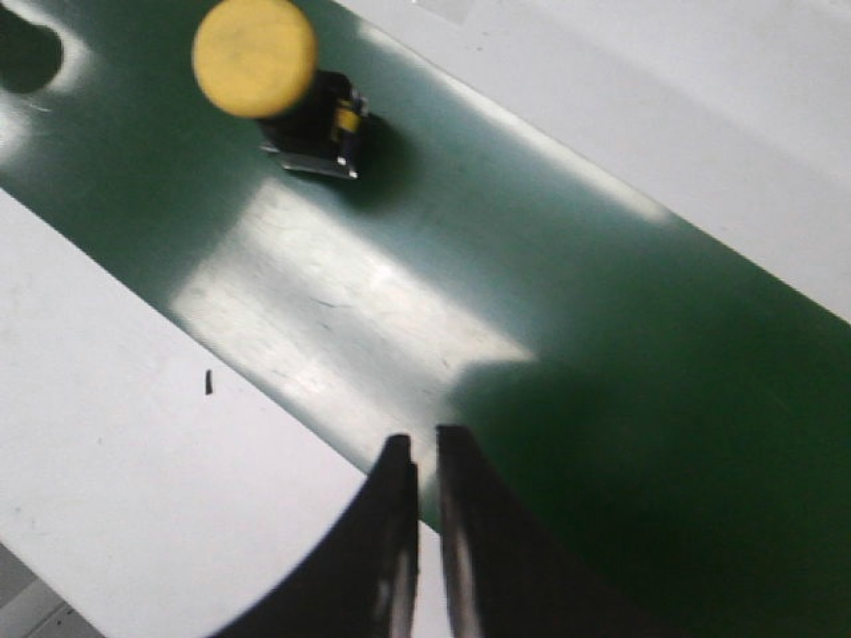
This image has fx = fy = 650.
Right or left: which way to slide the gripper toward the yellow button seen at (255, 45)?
Left
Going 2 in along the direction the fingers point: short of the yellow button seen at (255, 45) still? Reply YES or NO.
YES
